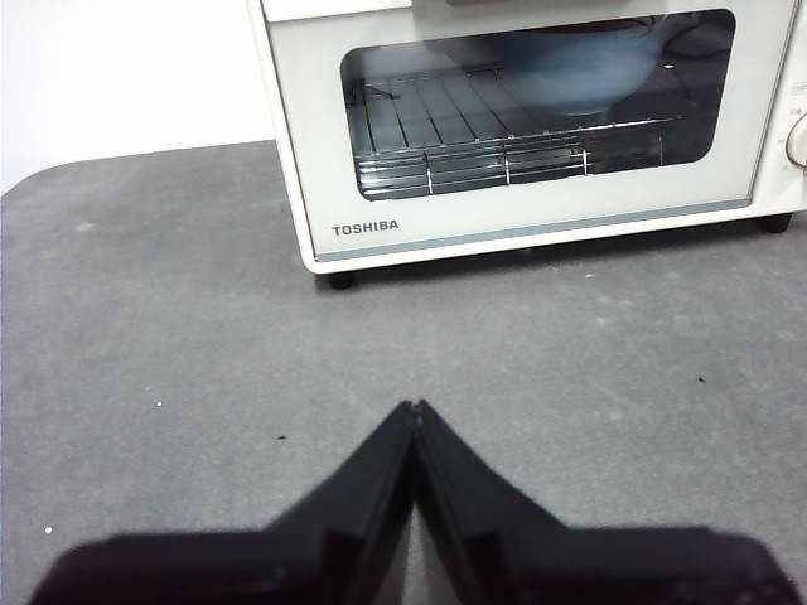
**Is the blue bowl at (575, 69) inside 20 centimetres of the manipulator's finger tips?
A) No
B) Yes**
A)

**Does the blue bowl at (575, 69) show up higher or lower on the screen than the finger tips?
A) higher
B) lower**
A)

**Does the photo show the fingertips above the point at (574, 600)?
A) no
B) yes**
B)

